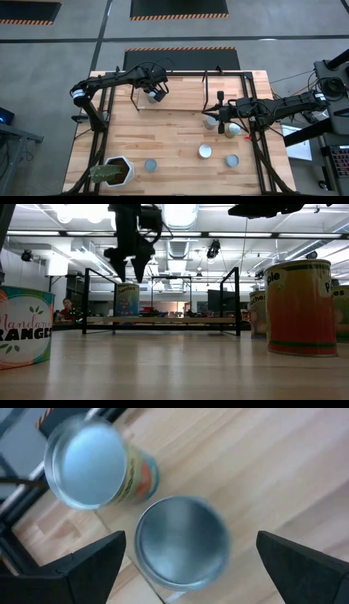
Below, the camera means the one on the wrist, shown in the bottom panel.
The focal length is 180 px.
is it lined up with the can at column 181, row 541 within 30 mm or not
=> Yep.
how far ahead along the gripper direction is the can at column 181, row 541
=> 0.7 in.
